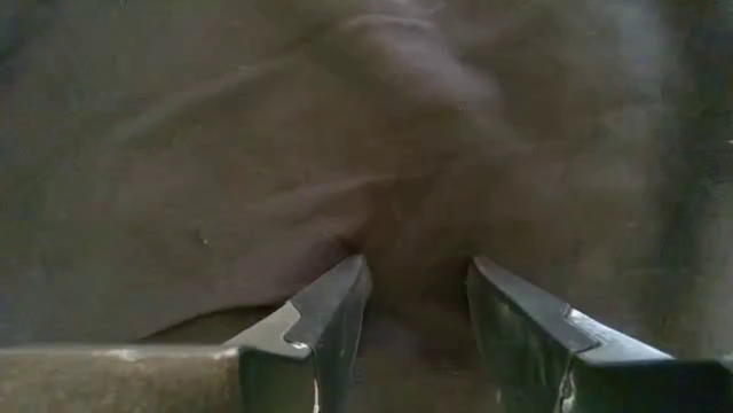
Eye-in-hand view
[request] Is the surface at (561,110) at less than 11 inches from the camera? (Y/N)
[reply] Y.
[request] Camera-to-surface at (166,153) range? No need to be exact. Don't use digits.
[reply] Four inches.
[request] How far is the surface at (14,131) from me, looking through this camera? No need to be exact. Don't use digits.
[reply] Four inches.
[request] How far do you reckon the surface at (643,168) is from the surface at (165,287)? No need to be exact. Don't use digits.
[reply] Six inches.
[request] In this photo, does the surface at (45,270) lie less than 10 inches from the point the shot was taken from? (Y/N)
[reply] Y.
